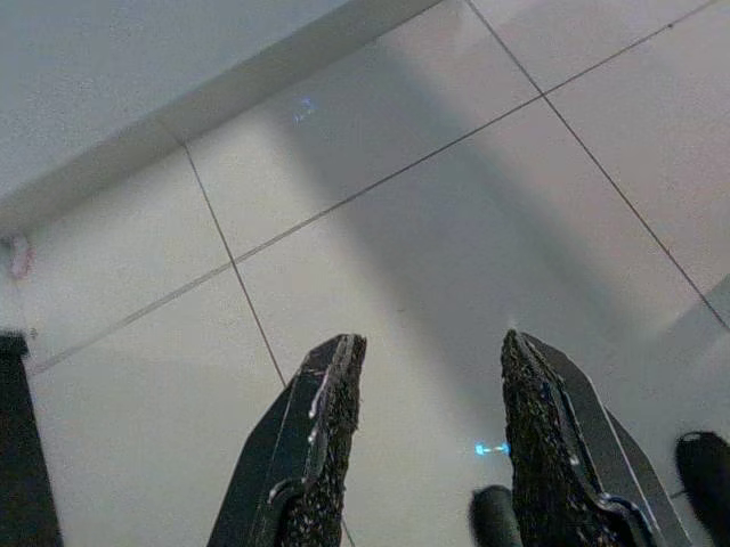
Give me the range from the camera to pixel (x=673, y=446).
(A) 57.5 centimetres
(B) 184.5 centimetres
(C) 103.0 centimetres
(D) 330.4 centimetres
A
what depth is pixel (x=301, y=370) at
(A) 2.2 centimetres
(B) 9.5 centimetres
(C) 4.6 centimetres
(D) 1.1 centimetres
B
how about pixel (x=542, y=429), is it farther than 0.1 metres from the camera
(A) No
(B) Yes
A
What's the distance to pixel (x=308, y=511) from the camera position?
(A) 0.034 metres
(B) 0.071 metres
B
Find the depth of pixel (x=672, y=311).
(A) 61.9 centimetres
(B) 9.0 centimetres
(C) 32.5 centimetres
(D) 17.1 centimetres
A
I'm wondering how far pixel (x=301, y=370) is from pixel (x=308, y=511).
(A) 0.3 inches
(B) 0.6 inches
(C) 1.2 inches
C
